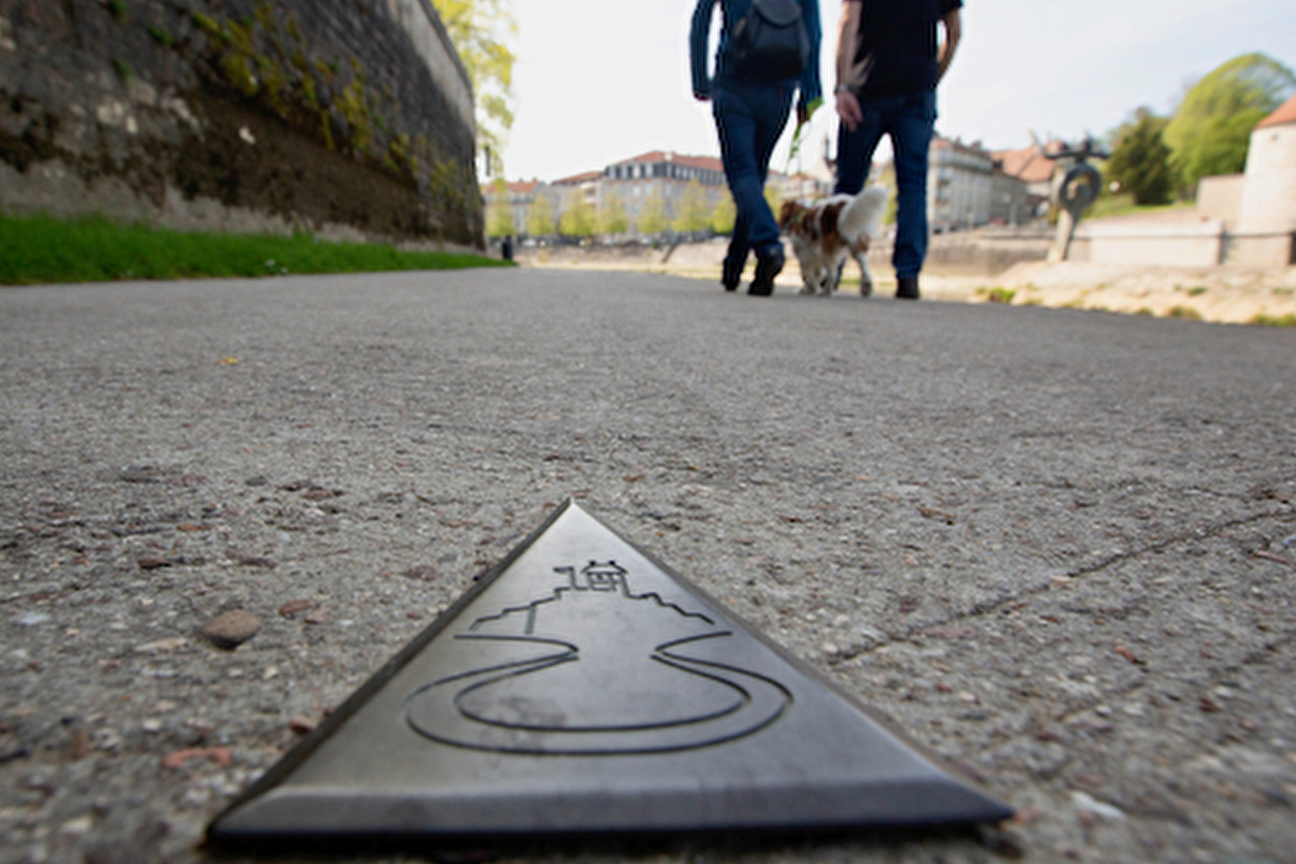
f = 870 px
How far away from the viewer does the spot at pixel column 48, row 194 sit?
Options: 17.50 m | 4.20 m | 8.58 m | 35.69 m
4.20 m
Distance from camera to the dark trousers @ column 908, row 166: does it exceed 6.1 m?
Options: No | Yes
No
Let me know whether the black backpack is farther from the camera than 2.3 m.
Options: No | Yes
Yes
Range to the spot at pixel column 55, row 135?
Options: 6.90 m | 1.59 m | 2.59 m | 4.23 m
4.23 m
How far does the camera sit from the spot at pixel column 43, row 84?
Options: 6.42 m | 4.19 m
4.19 m
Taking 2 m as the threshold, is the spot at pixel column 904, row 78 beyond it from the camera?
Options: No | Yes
Yes
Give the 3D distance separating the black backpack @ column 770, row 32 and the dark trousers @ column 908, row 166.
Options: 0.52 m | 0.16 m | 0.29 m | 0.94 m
0.94 m
